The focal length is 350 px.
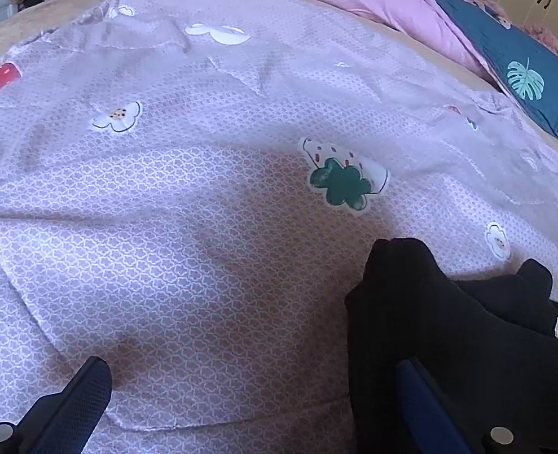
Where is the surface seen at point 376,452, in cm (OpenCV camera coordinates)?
(3.7, 7.9, 10.2)

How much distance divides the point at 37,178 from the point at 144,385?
0.114 meters

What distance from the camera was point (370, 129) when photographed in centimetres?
26.8

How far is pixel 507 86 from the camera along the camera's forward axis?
2.312ft

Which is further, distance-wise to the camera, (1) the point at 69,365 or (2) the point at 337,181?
(2) the point at 337,181

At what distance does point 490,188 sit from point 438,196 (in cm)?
11.2

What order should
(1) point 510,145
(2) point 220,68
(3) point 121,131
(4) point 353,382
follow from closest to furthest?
(4) point 353,382 → (3) point 121,131 → (2) point 220,68 → (1) point 510,145

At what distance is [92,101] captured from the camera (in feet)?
0.657

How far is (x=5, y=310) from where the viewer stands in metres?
0.104

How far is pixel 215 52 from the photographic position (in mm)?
297

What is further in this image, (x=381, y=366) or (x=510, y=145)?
(x=510, y=145)

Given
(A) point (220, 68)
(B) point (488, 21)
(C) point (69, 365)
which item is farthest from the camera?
(B) point (488, 21)

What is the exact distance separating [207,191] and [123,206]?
0.042 meters

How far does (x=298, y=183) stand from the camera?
7.35 inches

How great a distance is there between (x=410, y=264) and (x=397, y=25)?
35.16 inches

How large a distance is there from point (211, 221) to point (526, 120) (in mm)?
598

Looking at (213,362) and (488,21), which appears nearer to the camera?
(213,362)

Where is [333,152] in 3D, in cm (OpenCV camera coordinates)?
(3.3, -4.5, 20.5)

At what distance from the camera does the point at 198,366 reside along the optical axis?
119 millimetres

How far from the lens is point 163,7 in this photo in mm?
349

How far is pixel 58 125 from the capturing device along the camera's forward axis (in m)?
0.177

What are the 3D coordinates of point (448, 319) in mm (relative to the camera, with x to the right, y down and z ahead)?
(77, 39, 140)

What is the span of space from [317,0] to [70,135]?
86.3cm
